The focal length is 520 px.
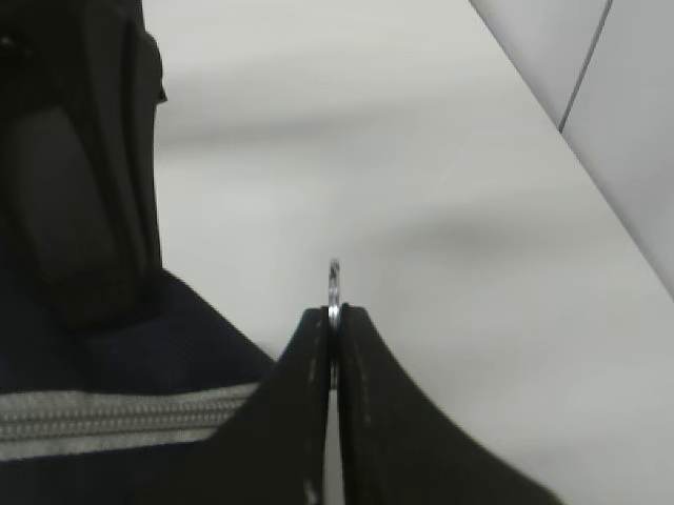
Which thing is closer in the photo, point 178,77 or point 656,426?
point 656,426

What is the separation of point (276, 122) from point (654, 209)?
30.5cm

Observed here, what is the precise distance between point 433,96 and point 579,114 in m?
0.13

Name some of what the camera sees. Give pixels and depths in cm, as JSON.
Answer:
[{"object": "pale wall", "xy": [590, 85], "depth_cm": 39.9}]

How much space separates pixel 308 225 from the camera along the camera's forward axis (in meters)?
0.39

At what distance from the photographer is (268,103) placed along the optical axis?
1.597ft

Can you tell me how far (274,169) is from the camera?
42.8cm

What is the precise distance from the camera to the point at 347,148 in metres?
0.44

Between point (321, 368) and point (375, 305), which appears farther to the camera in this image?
point (375, 305)

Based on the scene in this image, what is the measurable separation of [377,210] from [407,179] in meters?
0.04

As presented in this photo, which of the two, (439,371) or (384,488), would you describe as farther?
(439,371)

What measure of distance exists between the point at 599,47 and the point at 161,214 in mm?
350

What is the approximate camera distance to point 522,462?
27.2 centimetres

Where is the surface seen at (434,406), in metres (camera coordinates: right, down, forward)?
(0.014, 0.026, 0.078)

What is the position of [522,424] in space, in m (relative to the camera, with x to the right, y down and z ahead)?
(0.100, 0.104, 0.284)

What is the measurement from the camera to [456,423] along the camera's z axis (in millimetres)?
287

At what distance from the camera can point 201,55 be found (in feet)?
1.80

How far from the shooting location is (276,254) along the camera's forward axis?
371 mm
